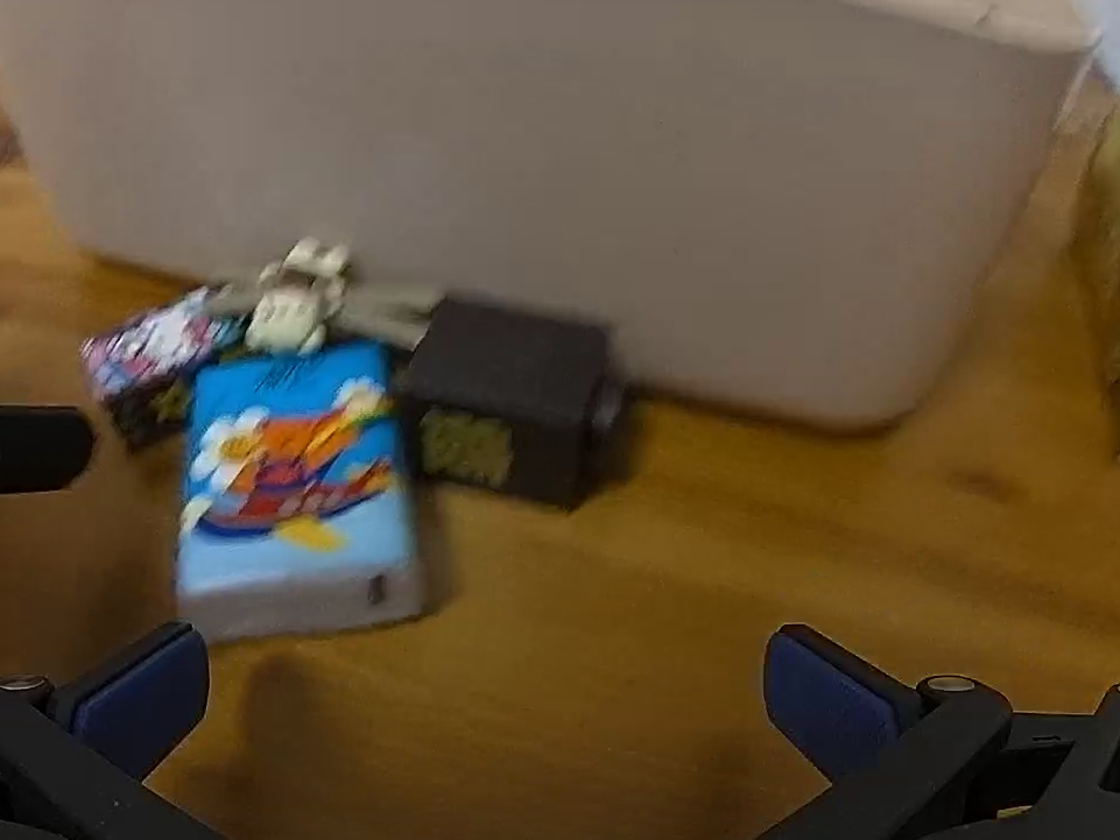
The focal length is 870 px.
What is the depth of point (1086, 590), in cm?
18.4
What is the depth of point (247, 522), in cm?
16.9
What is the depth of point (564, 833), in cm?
15.0
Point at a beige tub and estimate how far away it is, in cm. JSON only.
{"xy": [728, 97], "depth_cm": 14.4}
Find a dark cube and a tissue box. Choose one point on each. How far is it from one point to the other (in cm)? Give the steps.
Dark cube: pixel (508, 402), depth ≈ 18.1 cm
Tissue box: pixel (295, 496), depth ≈ 17.3 cm
Difference across the image ≈ 4.7 cm
Depth difference = 18.1 - 17.3 = 0.8 cm
Straight-line distance = sqrt(difference across the image^2 + depth difference^2) = sqrt(4.7^2 + 0.8^2) = 4.8 cm
